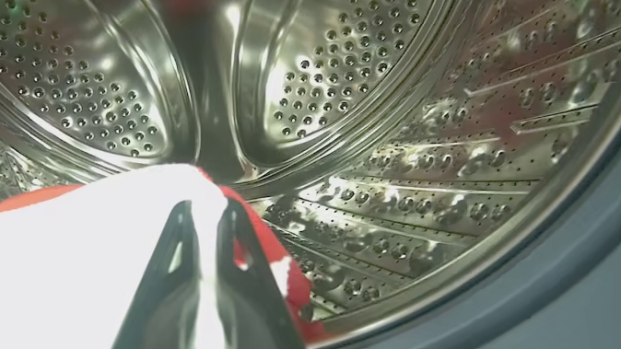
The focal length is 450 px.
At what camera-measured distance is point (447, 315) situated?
0.188 meters

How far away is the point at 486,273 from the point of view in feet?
0.610

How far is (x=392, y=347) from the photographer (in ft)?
0.630

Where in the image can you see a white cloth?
(12,315)

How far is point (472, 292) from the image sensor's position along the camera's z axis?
0.610 ft
